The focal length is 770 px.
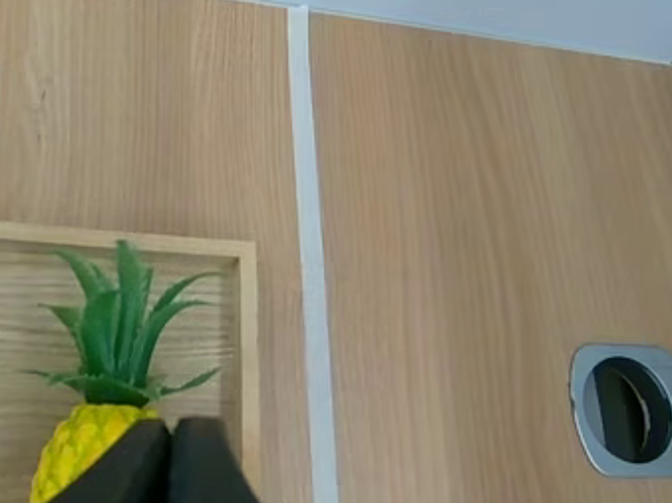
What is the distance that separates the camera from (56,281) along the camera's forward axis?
33.2cm

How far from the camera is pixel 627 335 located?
1.440 feet

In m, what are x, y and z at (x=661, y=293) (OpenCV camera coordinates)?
(0.185, 0.024, 0.458)

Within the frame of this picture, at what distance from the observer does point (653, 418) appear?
0.43 m

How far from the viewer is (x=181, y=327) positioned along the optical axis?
1.131ft

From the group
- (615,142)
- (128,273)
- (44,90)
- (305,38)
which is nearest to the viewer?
(128,273)

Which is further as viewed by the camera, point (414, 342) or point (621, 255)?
point (621, 255)

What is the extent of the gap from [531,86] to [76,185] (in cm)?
27.9

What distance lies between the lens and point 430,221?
16.57 inches

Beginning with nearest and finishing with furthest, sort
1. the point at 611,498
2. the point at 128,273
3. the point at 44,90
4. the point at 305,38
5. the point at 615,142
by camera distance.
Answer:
the point at 128,273 → the point at 44,90 → the point at 611,498 → the point at 305,38 → the point at 615,142

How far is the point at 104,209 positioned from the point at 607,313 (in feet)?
0.91

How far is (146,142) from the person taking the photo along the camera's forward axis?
379mm

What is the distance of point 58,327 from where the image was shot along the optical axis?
1.069 ft

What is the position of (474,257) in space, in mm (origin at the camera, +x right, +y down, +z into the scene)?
(73, 3, 422)

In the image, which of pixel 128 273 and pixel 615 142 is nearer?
pixel 128 273

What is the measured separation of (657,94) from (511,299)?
0.633 feet

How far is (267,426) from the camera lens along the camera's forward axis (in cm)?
35.2

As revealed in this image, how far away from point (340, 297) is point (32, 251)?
0.15 m

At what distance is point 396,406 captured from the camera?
37.8 centimetres

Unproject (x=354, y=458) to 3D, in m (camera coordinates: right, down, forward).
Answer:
(0.008, 0.096, 0.362)

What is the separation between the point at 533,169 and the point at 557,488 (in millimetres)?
177

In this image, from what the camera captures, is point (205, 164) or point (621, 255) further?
point (621, 255)

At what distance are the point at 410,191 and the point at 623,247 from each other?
134 millimetres
